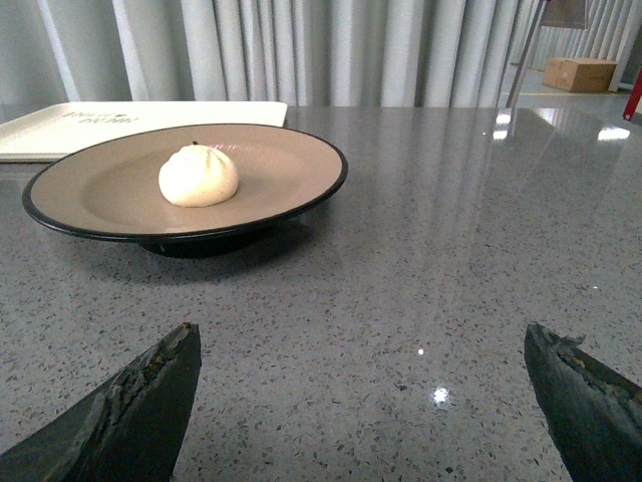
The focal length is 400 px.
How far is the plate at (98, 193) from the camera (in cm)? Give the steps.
True span ≈ 21.5 cm
Opposite edges: (37, 221), (336, 148)
Span in the image = √((336 - 37)² + (221 - 148)²) = 308 px
Distance from the camera = focal length × true span / span in the image = 400 × 21.5 / 308 = 27.9 cm
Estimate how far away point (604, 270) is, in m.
0.267
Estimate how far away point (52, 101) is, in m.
0.743
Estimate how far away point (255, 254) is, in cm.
28.6
